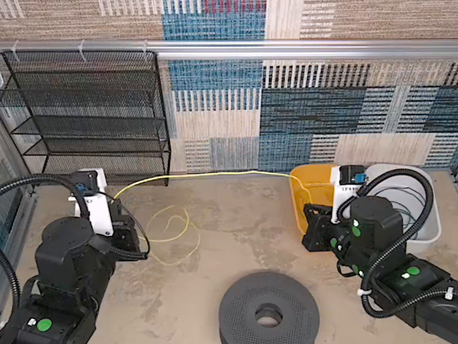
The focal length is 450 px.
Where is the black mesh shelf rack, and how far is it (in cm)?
(75, 118), 112.3 cm
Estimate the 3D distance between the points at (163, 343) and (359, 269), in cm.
45.8
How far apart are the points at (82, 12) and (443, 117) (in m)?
0.896
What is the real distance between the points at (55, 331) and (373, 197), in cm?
44.5
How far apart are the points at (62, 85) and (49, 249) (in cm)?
68.3
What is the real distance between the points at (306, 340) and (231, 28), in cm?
66.1
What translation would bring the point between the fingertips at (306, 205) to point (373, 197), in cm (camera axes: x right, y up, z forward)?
6.3, 0.6, -18.3
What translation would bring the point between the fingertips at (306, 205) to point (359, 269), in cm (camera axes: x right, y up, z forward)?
4.9, -9.7, -16.2
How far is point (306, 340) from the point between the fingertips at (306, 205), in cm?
26.8
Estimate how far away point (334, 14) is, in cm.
94.4
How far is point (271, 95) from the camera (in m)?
1.103
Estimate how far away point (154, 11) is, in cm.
92.5
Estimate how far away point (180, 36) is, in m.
0.972
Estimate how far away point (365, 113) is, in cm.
115.3
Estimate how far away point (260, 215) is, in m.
1.148
